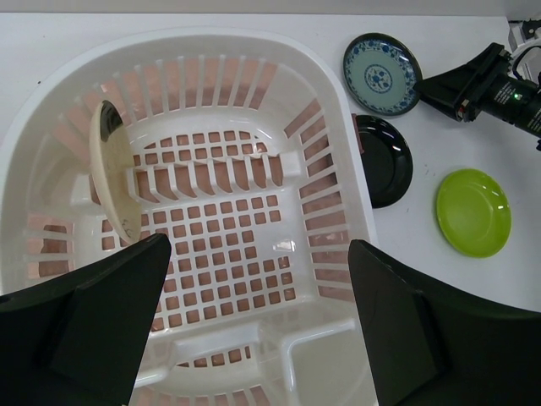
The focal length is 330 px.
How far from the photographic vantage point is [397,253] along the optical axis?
0.519 m

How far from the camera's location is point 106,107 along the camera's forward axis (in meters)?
0.324

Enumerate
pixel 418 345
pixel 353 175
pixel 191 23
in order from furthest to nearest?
pixel 191 23
pixel 353 175
pixel 418 345

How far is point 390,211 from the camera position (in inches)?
20.82

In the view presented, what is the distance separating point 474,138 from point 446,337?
2.121 ft

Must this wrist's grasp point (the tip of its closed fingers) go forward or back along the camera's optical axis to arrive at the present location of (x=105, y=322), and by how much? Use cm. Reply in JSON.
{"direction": "back", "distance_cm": 5.4}

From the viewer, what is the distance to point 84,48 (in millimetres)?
451

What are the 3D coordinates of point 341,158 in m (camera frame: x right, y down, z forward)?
(0.076, -0.050, 0.352)

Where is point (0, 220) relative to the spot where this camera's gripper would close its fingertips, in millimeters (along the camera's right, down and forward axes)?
(-201, -6, 102)

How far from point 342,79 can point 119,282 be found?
52.8cm

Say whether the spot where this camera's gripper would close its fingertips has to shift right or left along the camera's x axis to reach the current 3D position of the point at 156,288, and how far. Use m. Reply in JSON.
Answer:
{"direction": "left", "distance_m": 0.041}

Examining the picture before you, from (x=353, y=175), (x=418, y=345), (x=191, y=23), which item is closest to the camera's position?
(x=418, y=345)

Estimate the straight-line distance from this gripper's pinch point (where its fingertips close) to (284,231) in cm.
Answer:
32.1

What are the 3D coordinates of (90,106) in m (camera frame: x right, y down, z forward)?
(-0.179, -0.100, 0.329)

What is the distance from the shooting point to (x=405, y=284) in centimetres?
8.9

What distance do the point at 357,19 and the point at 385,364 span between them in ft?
2.025

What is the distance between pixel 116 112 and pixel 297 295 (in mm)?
319

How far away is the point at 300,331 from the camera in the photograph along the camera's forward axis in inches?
14.11

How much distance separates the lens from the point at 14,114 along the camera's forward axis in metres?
0.415

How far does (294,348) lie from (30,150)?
0.311m

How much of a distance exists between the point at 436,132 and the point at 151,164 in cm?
47.5

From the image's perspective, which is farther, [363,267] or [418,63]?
[418,63]

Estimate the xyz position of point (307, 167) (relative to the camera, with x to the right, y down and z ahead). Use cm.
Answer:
(4.7, -4.9, 42.8)

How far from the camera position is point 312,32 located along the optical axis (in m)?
0.550

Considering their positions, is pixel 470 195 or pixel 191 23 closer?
pixel 191 23

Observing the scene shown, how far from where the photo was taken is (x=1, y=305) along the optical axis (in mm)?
71
